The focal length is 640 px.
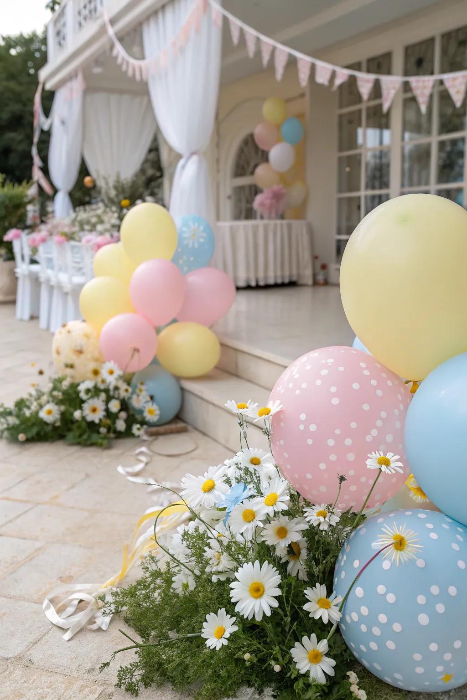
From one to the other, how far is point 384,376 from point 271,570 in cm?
53

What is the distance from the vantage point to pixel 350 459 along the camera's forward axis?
4.85ft

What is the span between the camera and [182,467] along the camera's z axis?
304 centimetres

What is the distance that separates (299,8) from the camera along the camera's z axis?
215 inches

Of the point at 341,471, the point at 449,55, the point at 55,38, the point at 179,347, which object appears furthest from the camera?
the point at 55,38

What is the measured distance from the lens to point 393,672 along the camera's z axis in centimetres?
135

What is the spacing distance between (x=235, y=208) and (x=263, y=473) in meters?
7.57

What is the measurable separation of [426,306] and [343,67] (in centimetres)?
588

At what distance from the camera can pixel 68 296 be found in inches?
240

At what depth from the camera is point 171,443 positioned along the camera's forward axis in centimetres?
343

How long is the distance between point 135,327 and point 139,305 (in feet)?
0.49

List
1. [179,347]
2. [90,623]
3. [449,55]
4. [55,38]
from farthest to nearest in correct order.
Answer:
[55,38]
[449,55]
[179,347]
[90,623]

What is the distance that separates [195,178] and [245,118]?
14.2 ft

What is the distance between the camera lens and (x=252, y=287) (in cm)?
689

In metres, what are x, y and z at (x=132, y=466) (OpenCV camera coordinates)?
(-0.49, 0.56, 3.07)

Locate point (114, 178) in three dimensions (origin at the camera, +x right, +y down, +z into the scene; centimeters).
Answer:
(-155, -225, 832)

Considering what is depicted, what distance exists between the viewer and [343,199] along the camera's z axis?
7.06 metres

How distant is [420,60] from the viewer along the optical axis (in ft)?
18.9

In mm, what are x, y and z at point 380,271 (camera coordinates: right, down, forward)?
(333, -177, 1442)

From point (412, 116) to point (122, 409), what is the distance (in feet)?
13.8

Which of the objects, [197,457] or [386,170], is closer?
[197,457]

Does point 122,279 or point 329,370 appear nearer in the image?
point 329,370
